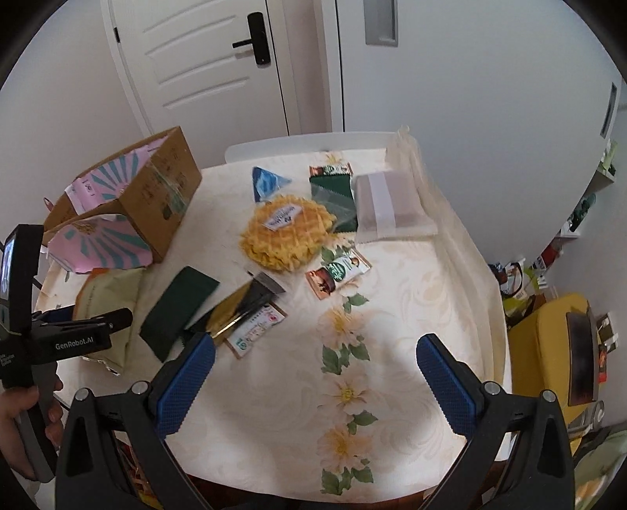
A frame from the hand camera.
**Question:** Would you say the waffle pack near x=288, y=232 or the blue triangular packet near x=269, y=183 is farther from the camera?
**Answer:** The blue triangular packet is further.

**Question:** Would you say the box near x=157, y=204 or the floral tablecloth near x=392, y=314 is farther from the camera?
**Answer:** The box is further.

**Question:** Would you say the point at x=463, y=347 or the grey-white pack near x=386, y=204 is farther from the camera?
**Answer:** The grey-white pack near x=386, y=204 is further.

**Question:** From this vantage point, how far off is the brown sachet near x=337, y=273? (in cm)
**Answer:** Estimated at 21.1 cm.

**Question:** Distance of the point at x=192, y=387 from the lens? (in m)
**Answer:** It's roughly 0.079 m from the lens.

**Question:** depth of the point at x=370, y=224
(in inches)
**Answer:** Around 8.7 in.

